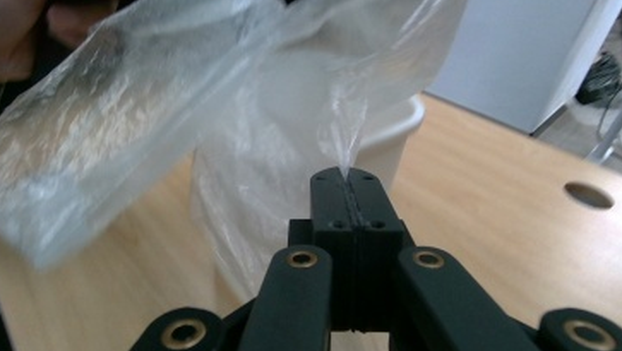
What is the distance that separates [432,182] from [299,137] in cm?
32.0

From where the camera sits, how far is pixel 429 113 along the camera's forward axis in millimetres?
568

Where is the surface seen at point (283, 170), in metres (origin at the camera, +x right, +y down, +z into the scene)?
(-0.010, -0.002, 0.140)

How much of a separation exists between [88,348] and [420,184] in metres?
0.342

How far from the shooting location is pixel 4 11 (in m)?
0.190

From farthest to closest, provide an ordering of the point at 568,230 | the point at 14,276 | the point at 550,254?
the point at 568,230
the point at 550,254
the point at 14,276

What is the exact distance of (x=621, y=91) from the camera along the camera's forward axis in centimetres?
207.1

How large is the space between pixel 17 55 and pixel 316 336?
0.841 feet

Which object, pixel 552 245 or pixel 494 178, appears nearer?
pixel 552 245

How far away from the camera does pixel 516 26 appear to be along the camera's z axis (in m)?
1.611

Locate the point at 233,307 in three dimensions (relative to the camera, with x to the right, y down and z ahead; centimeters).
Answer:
(-5.8, 9.9, 27.8)

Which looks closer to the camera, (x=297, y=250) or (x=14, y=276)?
(x=297, y=250)

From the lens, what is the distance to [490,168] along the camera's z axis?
0.458 metres

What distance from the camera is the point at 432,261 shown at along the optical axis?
7.2cm

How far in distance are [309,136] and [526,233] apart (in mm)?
322

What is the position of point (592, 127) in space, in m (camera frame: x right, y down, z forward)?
(1.457, -0.249, 1.926)

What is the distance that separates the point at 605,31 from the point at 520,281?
218.9 centimetres

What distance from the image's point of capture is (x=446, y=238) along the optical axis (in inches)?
13.91

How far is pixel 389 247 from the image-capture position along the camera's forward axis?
7.8cm

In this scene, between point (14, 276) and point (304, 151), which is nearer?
point (304, 151)

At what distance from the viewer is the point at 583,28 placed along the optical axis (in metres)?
1.495

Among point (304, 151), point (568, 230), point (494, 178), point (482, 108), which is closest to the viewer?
point (304, 151)
